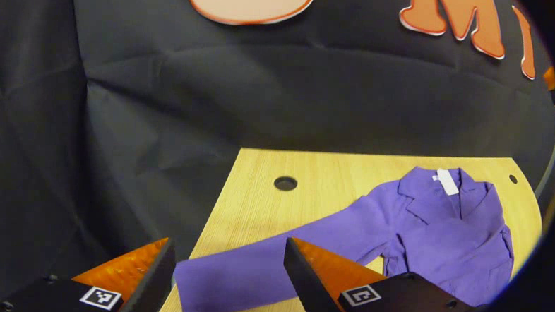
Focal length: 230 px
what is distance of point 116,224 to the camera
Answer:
22.8in.
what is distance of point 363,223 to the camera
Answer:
17.4in.
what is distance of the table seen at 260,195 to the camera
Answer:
20.7in.
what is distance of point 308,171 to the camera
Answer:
24.0in.
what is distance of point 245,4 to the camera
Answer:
15.6in.
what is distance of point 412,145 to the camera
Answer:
24.0in.
